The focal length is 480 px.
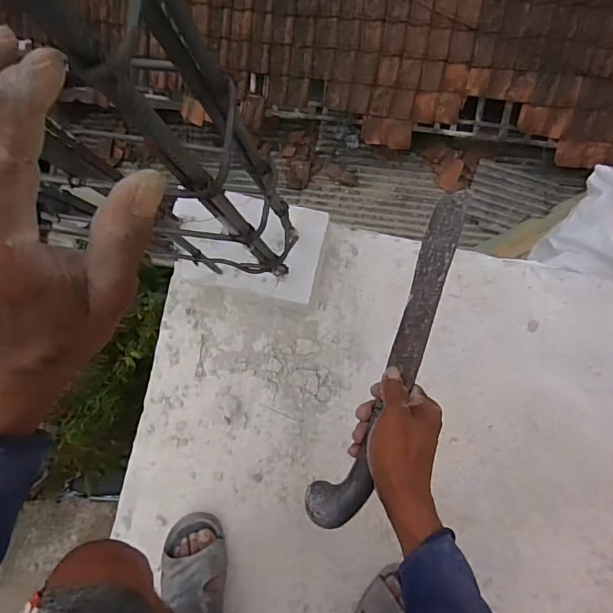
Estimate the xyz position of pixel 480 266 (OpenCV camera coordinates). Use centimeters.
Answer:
(30.0, -6.9, 83.3)

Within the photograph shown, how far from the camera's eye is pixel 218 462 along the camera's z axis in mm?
848

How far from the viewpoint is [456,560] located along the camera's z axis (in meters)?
0.366

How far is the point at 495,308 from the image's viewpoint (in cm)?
82.6

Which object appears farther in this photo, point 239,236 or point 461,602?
point 239,236

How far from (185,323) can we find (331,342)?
0.876 ft

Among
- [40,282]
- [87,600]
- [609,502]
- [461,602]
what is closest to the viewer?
[40,282]

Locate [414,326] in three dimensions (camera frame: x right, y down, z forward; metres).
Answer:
(0.110, 0.021, 0.494)

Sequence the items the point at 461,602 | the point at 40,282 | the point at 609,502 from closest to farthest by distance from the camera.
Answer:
the point at 40,282 → the point at 461,602 → the point at 609,502

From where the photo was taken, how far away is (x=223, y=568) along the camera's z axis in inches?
31.27

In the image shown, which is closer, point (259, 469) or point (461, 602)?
point (461, 602)

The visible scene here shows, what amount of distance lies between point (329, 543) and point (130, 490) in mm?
365

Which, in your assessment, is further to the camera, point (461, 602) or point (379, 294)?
point (379, 294)

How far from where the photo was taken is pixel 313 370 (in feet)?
2.764

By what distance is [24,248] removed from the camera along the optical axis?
0.181 m

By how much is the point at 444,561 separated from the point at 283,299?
20.10 inches

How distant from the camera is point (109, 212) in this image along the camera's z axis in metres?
0.191

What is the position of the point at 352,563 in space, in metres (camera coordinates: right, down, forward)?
(0.077, 0.434, 0.817)

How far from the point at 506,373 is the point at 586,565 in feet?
1.057

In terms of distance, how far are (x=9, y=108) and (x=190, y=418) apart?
753 millimetres

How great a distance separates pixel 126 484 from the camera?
87.0 cm

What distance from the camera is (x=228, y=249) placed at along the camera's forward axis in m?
0.834

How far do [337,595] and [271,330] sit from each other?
18.06 inches
